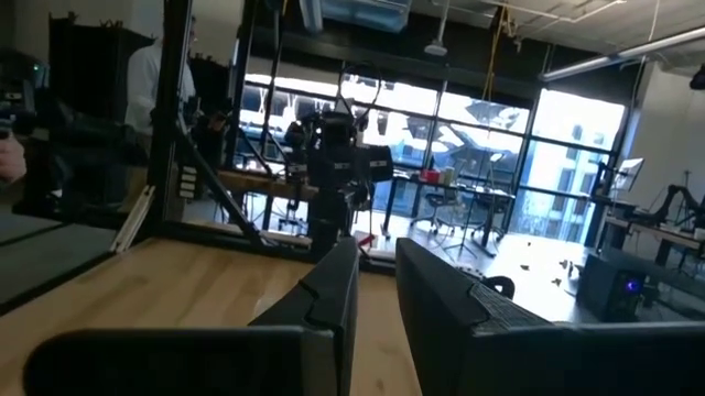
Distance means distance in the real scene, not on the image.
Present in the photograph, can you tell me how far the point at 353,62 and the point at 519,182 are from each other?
8.697ft

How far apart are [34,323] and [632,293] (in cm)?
399.3

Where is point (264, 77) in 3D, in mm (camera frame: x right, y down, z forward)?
(-1007, -1377, 4175)

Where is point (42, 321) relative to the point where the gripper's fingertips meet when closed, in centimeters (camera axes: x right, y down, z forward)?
(-37.0, 12.9, 30.4)

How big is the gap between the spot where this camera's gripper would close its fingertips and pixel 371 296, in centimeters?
57.9

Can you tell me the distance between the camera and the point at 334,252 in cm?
9.3

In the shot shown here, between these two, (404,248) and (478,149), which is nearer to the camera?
(404,248)

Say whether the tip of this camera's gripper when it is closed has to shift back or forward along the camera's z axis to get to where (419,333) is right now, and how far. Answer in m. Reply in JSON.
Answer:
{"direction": "back", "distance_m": 0.023}

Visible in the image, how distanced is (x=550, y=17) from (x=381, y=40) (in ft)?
6.435

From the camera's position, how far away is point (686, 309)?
318.6cm

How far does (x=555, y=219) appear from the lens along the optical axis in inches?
185.17

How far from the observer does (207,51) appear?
3.420 m

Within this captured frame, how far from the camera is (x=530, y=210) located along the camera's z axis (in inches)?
184.99

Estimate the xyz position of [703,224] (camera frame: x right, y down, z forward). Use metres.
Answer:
(3.049, 0.258, 3.072)

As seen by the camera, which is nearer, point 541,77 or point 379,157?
point 379,157

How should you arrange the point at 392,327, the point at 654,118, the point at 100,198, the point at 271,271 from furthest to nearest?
the point at 654,118 > the point at 100,198 > the point at 271,271 > the point at 392,327

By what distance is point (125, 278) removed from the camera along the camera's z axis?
549 millimetres

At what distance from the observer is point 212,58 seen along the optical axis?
3.439 m

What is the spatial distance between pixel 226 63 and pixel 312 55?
136.0cm

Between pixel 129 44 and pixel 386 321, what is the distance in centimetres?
343.1

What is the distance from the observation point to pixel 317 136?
2.082ft

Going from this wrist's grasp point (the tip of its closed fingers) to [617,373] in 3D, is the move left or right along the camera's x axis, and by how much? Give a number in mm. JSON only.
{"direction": "right", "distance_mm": 17}

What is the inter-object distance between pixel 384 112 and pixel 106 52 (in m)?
2.958

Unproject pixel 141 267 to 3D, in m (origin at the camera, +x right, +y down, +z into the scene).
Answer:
(-0.352, 0.122, 0.597)

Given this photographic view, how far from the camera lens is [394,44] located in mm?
4518

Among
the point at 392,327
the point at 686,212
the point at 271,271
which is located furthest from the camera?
the point at 686,212

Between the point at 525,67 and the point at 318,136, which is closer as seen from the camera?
the point at 318,136
